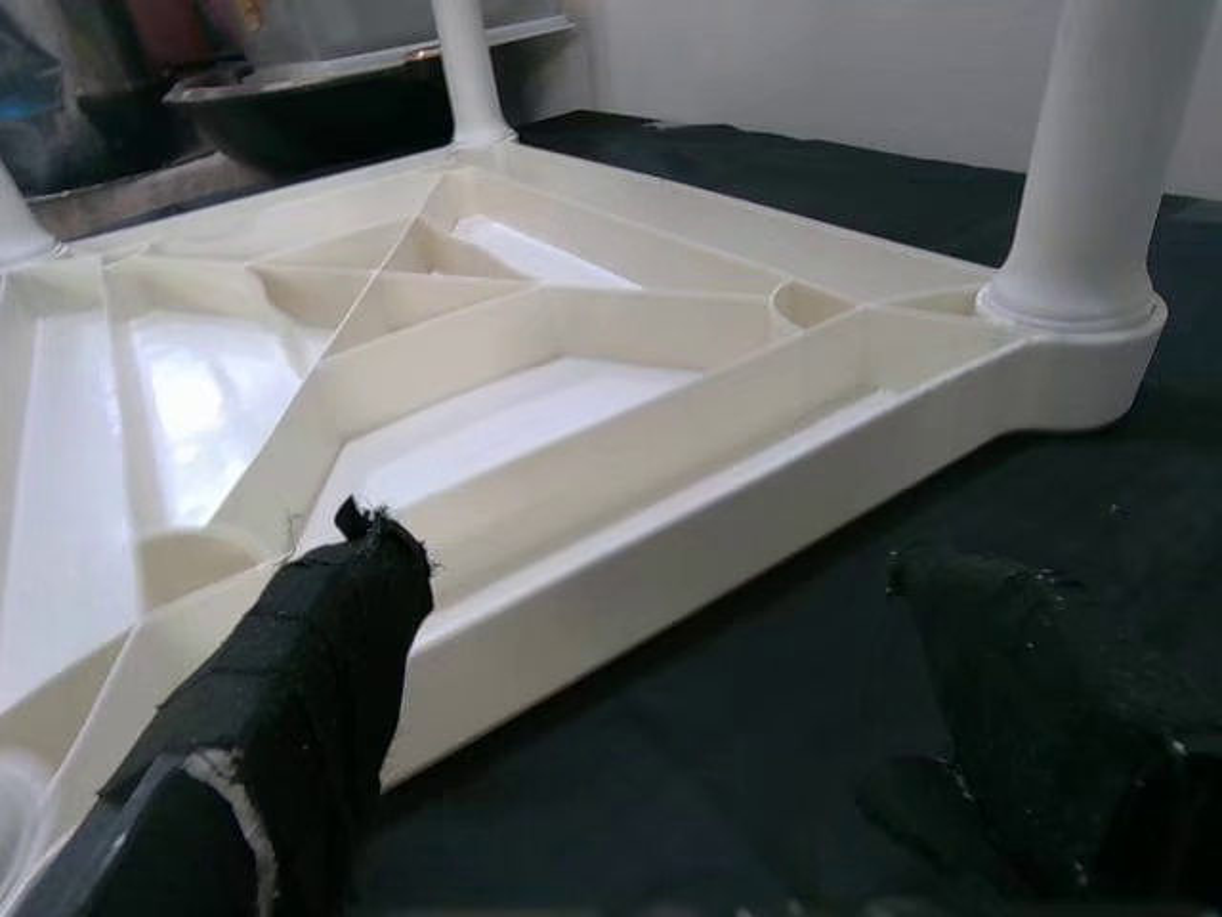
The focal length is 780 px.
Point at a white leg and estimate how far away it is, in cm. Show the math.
Position in the image: (482, 125)
Edge pixels: (445, 75), (492, 68)
Span in pixels = √((492 - 445)² + (75 - 68)²) = 48 px
Real span ≈ 3.5 cm
Depth = focal length × real span / span in pixels = 780 × 3.5 / 48 = 56.9 cm
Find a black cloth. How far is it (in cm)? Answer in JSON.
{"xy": [690, 778], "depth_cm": 15.6}
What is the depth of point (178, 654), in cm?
14.3
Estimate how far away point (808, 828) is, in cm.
14.5
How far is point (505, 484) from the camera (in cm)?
18.0
